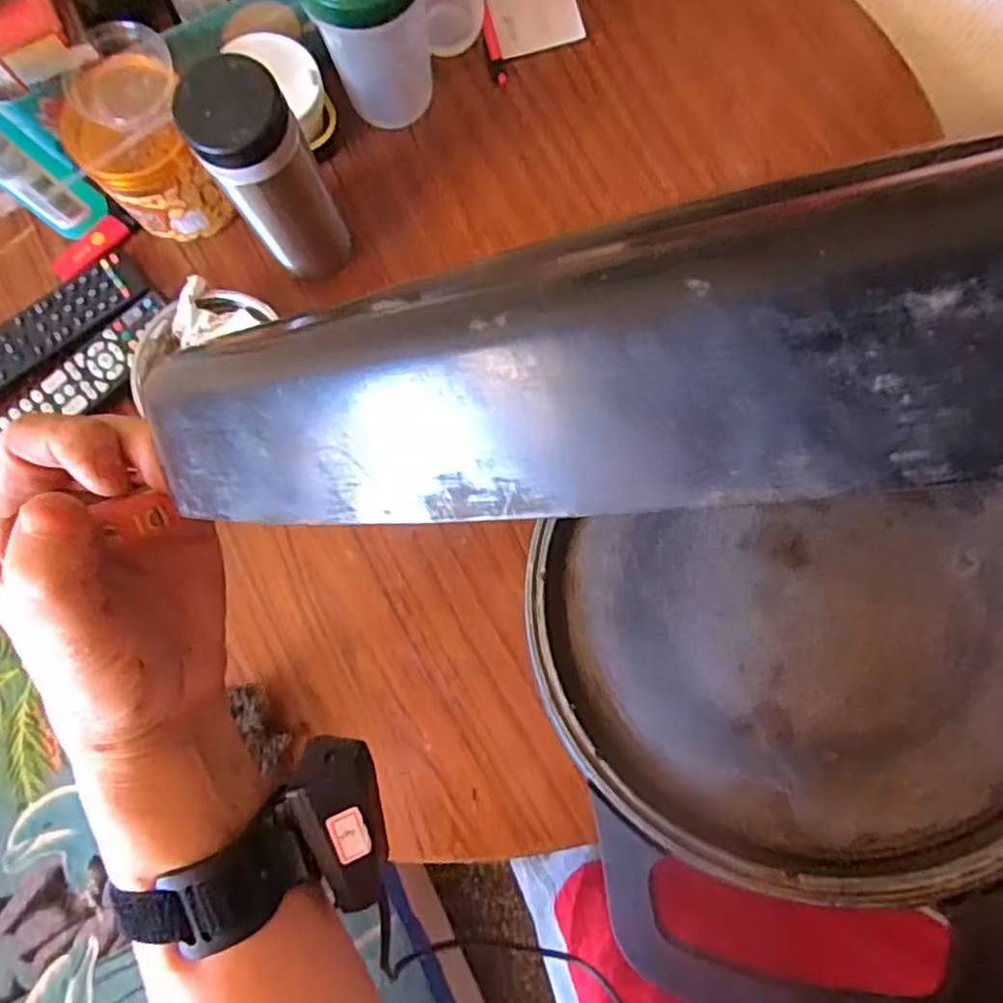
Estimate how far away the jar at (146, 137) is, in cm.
54.0
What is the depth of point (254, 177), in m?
0.461
